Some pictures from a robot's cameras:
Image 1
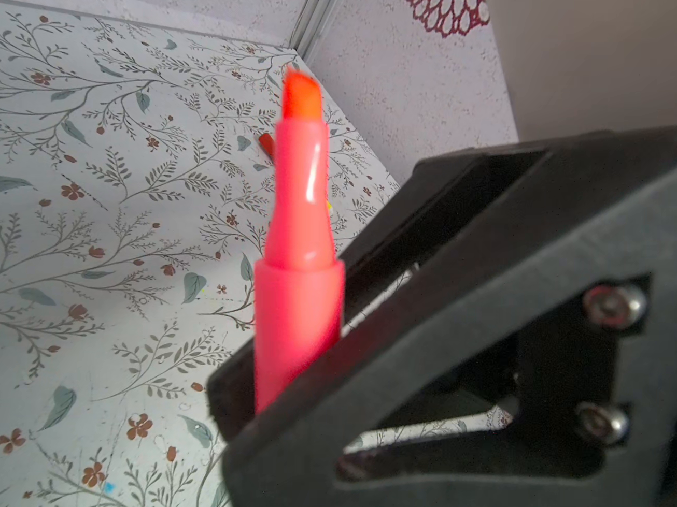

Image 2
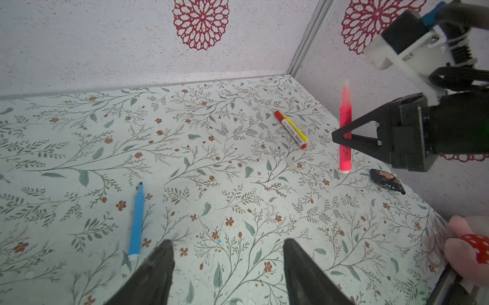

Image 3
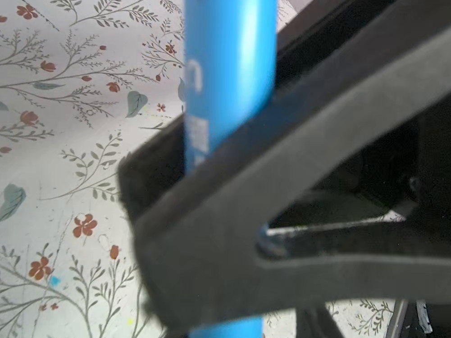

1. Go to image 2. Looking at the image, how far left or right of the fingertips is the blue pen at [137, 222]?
Maybe 0.151 m to the left.
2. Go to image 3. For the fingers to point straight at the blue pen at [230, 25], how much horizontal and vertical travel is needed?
0.003 m to the left and 0.080 m up to line up with the blue pen at [230, 25].
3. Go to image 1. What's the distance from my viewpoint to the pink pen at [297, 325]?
0.057 m.
